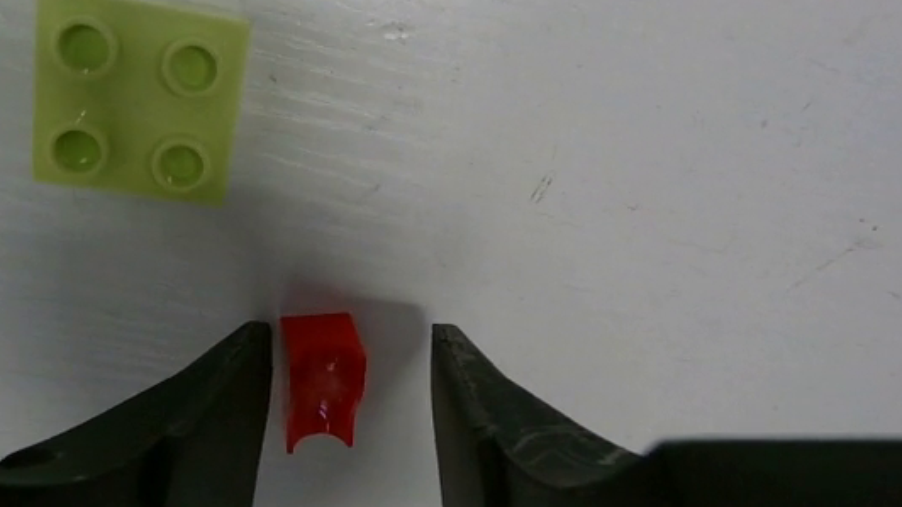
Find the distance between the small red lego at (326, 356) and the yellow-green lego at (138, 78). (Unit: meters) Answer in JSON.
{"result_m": 0.068}
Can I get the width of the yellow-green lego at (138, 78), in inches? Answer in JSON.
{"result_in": 1.2}
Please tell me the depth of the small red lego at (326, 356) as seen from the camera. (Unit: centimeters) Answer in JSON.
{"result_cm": 14.3}
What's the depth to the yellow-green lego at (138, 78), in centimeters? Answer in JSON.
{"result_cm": 10.4}
